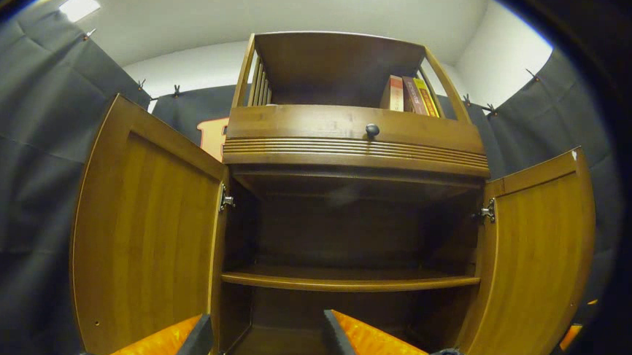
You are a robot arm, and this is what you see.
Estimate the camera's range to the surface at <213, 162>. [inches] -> 14.8 inches from the camera.
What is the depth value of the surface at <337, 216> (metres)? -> Close to 0.743 metres.
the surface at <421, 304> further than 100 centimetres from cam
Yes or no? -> No
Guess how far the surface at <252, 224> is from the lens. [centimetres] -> It's 63.5 centimetres away.
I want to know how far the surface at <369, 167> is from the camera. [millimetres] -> It's about 429 millimetres away.
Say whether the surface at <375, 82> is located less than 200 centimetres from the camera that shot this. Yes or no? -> Yes
